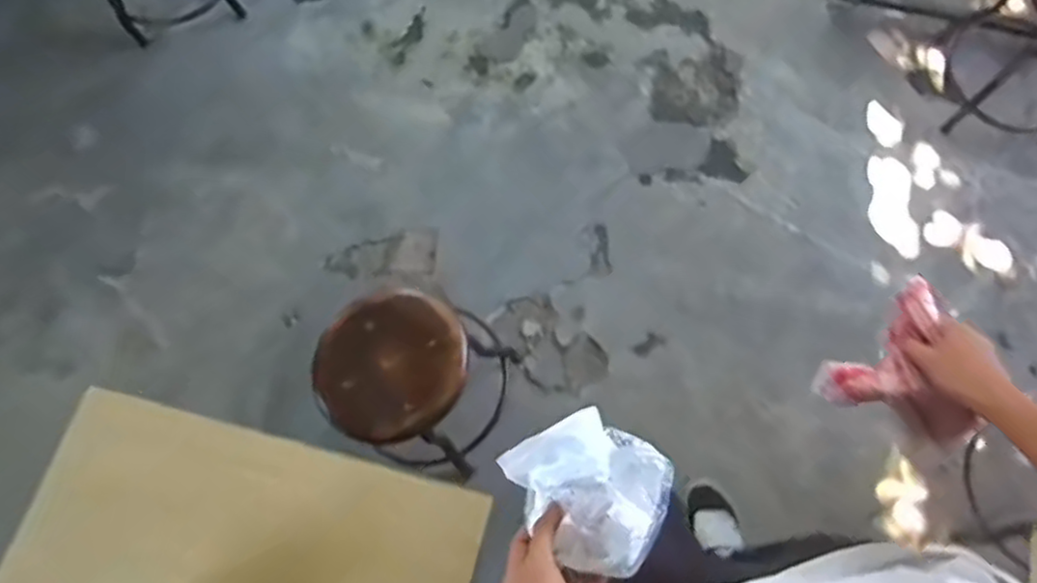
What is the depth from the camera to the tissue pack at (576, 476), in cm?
59.8
